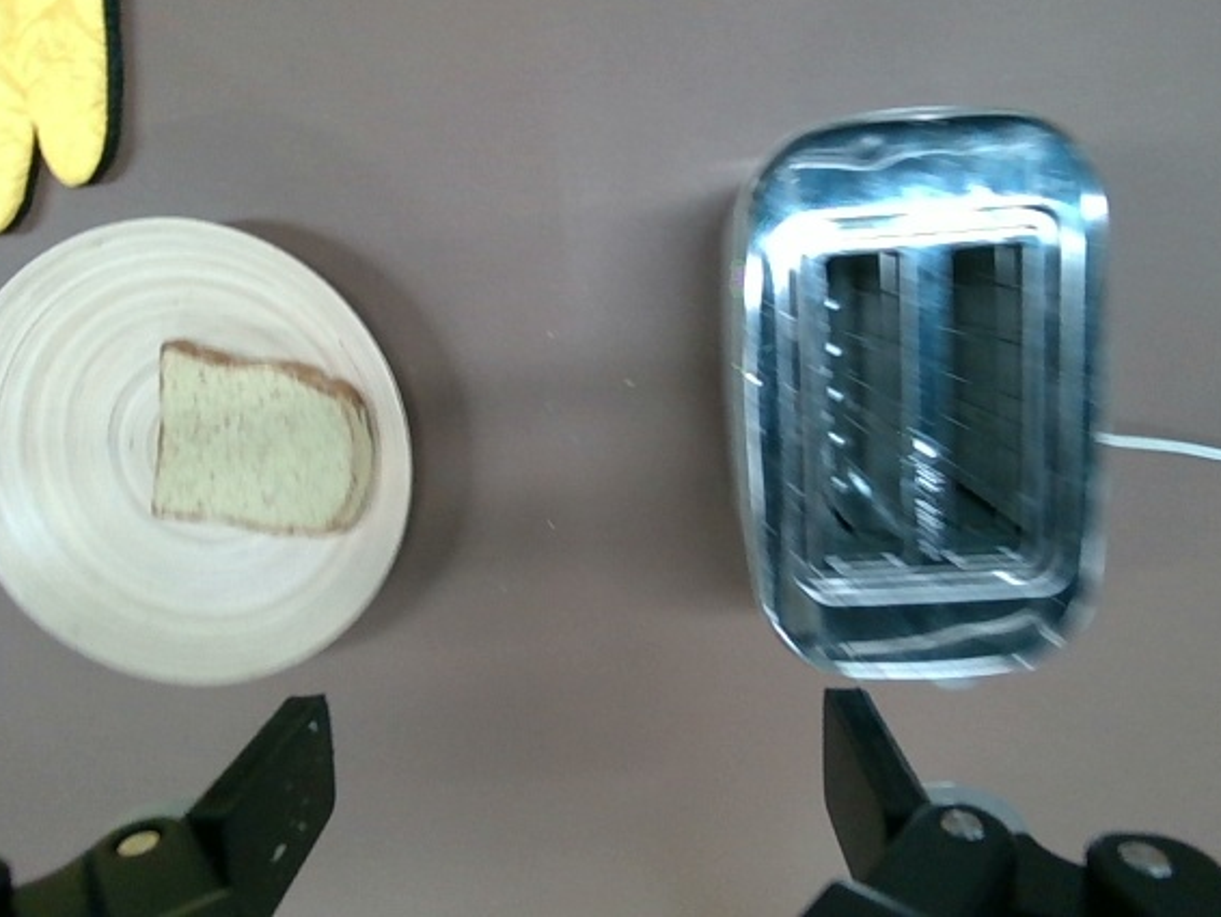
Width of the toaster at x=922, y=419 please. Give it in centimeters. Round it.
around 16 cm
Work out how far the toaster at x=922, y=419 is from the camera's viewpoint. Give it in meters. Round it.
around 0.37 m
